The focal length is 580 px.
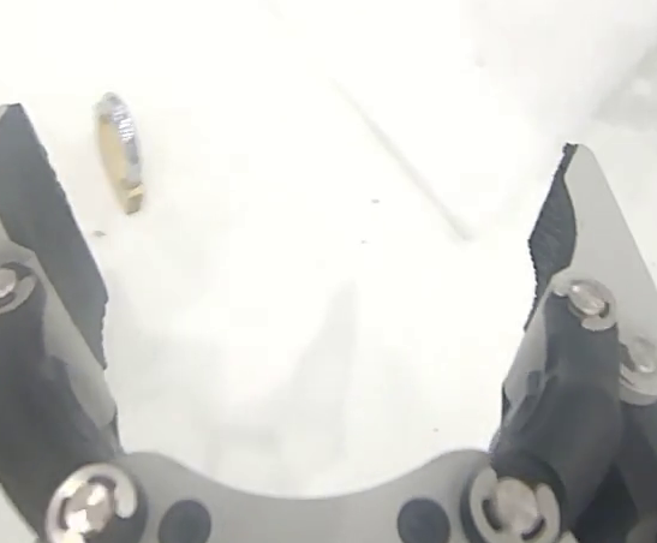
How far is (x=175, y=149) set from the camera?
0.918 ft

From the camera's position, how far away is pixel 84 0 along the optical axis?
27.3cm

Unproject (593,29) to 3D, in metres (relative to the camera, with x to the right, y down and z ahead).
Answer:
(0.193, -0.171, 0.387)

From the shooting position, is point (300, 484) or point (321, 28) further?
point (321, 28)

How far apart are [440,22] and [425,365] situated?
0.207 metres

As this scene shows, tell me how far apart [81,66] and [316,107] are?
0.124 meters

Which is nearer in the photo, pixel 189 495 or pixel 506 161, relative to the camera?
pixel 189 495

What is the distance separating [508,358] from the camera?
32.7 centimetres

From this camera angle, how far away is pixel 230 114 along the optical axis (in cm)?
29.2

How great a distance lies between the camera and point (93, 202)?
0.866 feet

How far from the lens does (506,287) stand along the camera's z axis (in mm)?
333

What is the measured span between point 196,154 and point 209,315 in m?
0.078

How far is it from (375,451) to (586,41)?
0.305 meters

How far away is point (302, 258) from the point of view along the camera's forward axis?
0.295 metres

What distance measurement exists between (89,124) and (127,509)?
0.789 feet

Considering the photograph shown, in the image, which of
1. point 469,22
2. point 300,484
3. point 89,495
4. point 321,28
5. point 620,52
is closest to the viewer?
point 89,495

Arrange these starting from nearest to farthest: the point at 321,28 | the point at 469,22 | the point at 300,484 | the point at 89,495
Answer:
the point at 89,495
the point at 300,484
the point at 321,28
the point at 469,22

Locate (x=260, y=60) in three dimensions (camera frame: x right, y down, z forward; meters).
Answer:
(-0.038, -0.114, 0.301)

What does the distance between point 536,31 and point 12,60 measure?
12.68 inches

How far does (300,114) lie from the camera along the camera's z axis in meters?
0.305

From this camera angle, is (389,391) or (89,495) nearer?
(89,495)

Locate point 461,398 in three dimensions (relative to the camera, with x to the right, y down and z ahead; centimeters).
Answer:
(6.8, 6.3, 31.4)

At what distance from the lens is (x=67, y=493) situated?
0.069 metres
